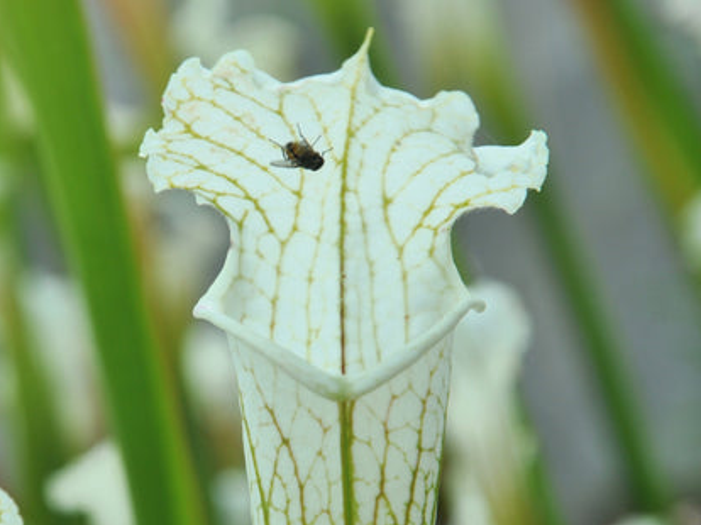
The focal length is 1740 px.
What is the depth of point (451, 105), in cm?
24.8
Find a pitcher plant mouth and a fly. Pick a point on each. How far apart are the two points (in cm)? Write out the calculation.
Pitcher plant mouth: pixel (339, 380), depth ≈ 24.5 cm
Fly: pixel (298, 154), depth ≈ 24.9 cm
Offset in the image plane ≈ 3.3 cm
Depth offset = 24.9 - 24.5 = 0.4 cm
Distance = √(offset in the image plane² + depth offset²) = √(3.3² + 0.4²) = 3.3 cm
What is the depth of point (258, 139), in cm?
25.2
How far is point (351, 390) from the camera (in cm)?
24.5
